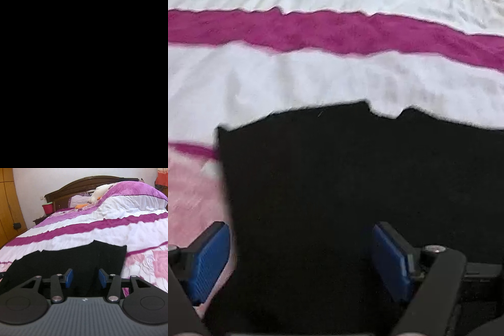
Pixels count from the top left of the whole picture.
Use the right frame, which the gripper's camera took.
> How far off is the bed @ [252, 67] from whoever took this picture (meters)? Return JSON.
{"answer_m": 0.375}
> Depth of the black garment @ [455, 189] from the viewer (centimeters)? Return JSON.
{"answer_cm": 25.3}
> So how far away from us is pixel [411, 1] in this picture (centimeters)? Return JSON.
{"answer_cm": 64.3}
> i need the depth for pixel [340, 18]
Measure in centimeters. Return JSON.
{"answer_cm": 54.9}
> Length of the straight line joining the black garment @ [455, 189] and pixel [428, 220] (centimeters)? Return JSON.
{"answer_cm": 3.9}
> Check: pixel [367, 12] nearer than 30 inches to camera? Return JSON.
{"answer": true}
